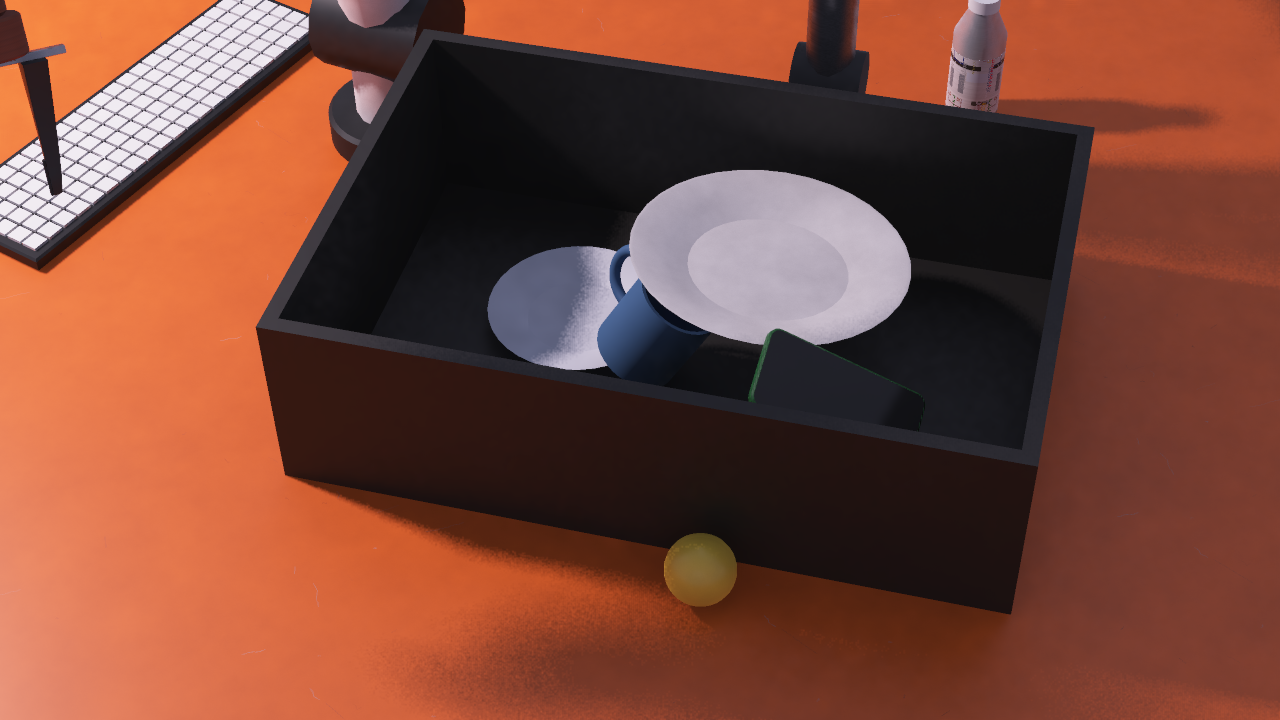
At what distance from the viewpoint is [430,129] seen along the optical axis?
188.9cm

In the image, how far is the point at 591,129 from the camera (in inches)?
73.93

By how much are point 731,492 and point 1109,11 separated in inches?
33.59

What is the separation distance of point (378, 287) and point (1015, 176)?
1.854 ft

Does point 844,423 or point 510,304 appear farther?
point 510,304

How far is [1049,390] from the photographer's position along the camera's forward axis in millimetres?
1531

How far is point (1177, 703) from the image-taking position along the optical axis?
153.6cm

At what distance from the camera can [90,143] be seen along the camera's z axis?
1.996 m

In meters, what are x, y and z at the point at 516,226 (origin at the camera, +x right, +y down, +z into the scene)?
(-0.115, -0.124, 1.924)

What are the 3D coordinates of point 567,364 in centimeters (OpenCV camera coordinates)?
(-6.2, 0.4, 177.2)

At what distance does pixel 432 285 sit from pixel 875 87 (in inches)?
20.22

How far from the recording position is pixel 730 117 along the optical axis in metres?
1.827

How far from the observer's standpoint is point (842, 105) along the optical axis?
178.7cm

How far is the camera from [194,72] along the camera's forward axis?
207.5cm

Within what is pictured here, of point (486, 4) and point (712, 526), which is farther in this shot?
point (486, 4)

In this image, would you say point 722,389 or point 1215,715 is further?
point 722,389

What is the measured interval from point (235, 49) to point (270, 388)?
0.588 meters
